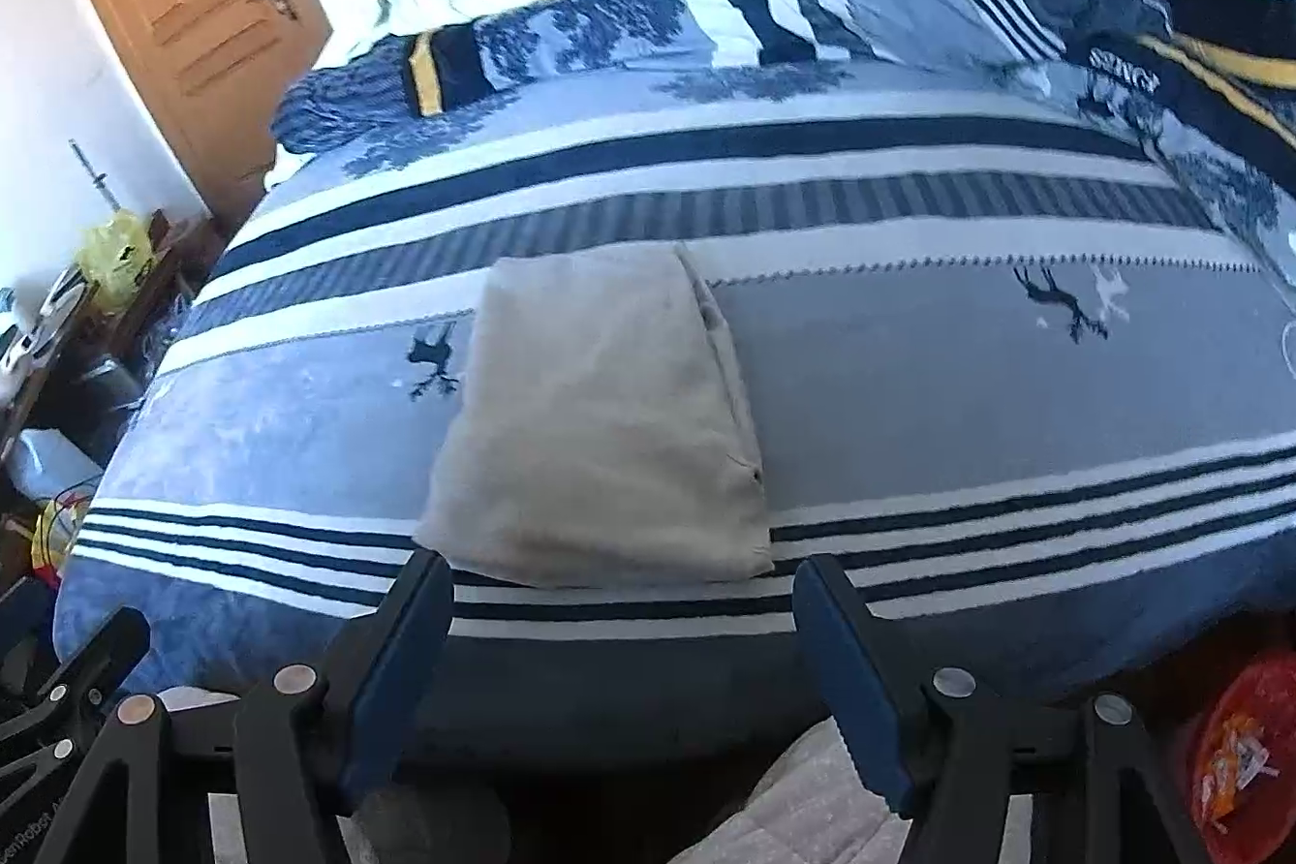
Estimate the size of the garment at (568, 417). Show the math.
Physical span: about 22.6 cm
Edge pixels: (452, 424), (748, 408)
Span in the image = sqrt((748 - 452)^2 + (424 - 408)^2) = 296 px
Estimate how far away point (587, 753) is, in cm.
30.7
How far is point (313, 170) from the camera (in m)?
1.025
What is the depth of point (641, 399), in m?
0.436
